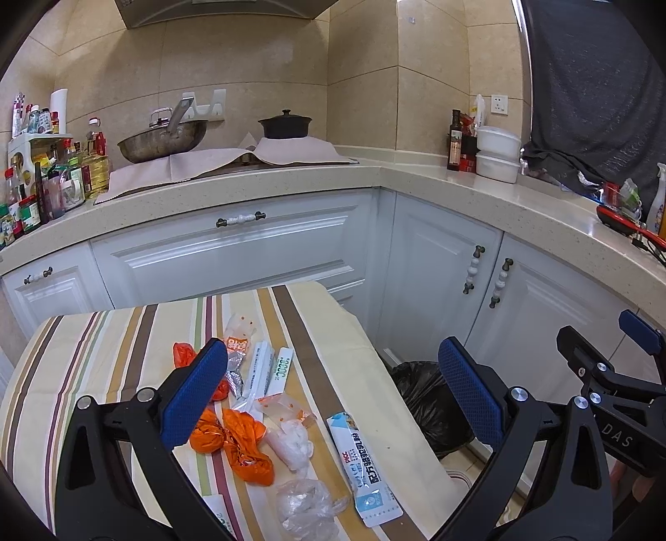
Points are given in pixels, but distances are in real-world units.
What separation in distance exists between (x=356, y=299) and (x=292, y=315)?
487 mm

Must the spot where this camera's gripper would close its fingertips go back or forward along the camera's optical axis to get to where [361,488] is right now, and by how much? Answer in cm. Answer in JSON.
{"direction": "forward", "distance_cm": 4.7}

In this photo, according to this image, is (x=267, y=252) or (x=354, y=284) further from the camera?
(x=354, y=284)

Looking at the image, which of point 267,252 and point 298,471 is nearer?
point 298,471

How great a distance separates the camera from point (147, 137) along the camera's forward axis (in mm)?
501

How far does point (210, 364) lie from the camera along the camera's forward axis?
0.305 ft

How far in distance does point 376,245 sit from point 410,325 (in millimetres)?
285

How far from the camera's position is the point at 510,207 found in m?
0.395

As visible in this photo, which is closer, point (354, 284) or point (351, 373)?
point (351, 373)

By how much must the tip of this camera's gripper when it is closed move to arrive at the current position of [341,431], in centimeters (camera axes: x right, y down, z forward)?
(0.9, 13.7, 10.2)

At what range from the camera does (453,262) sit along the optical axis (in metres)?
0.587

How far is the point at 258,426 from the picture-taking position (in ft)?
0.764

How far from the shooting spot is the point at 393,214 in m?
0.742

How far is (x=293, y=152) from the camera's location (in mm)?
703

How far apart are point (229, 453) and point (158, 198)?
496mm

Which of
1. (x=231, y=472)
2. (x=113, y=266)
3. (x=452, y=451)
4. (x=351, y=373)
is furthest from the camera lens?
(x=113, y=266)

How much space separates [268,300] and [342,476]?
14.04 inches

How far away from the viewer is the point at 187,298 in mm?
590

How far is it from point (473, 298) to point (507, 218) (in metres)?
0.222

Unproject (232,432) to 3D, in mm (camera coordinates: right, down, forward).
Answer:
(-98, 157, 196)

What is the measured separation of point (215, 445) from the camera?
0.687ft

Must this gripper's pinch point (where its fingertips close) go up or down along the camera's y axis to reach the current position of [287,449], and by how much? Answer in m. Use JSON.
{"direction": "down", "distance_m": 0.143}

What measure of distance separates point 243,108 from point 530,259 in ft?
3.808

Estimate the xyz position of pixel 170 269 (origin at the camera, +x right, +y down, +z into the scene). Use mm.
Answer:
(-400, -1, 538)

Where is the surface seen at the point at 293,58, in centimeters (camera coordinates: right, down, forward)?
(-19.1, -98.6, 89.4)

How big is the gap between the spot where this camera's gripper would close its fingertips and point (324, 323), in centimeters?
31.4

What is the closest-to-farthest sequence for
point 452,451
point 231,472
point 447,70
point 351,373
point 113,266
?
point 231,472 → point 351,373 → point 452,451 → point 113,266 → point 447,70
